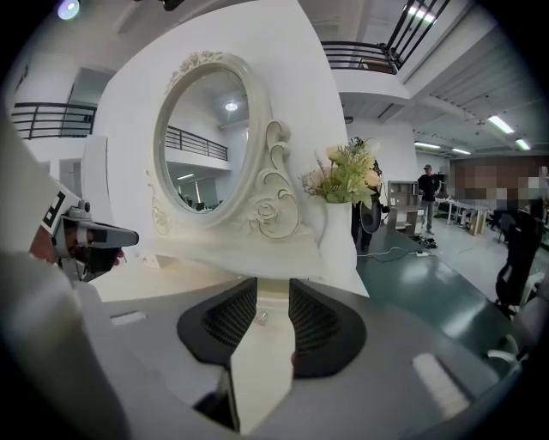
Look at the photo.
Give a pixel on a knob, and its distance along the optical axis in centimetres. Answer in JSON.
Answer:
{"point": [262, 318], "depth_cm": 21.1}
Is pixel 382,233 out past 500 cm from the camera? Answer in JSON.
Answer:
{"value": false}
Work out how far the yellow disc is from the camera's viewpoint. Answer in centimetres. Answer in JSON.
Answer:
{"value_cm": null}
